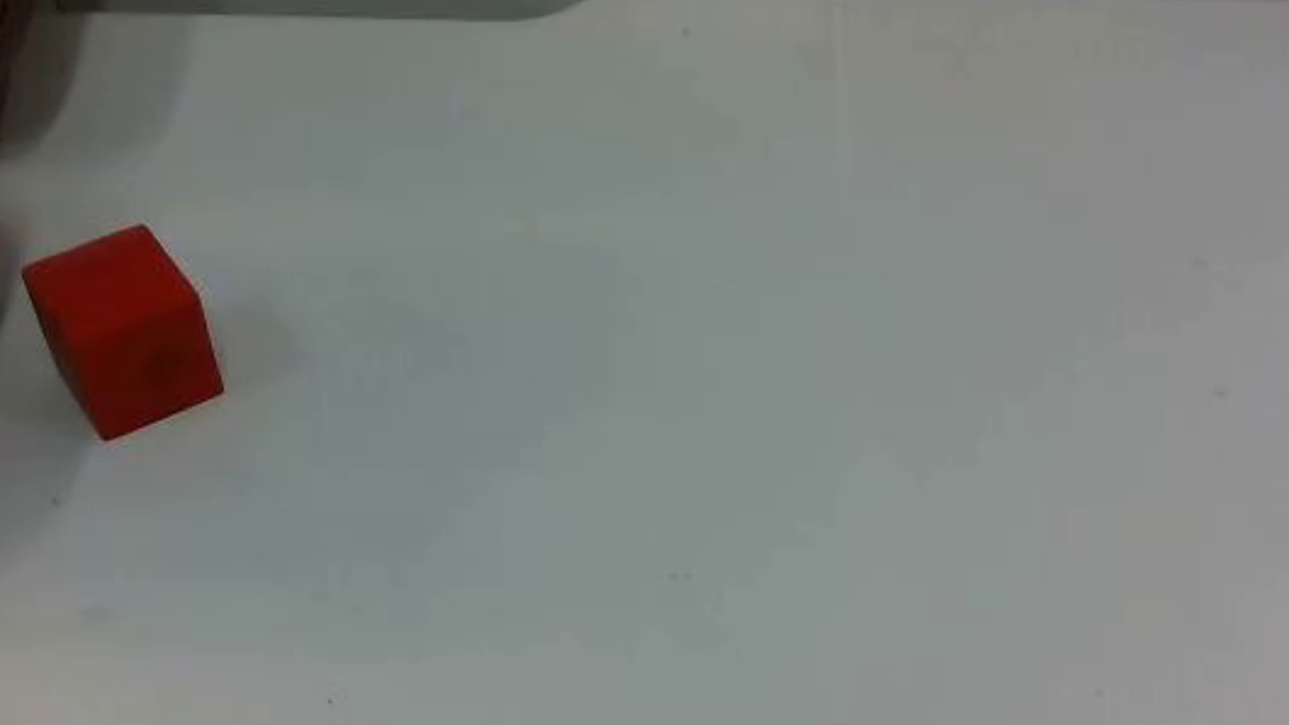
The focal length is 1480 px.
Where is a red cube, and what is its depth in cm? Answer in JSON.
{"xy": [122, 324], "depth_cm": 51.4}
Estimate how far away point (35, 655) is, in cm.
48.6
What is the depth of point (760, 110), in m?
0.668
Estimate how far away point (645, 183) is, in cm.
63.7
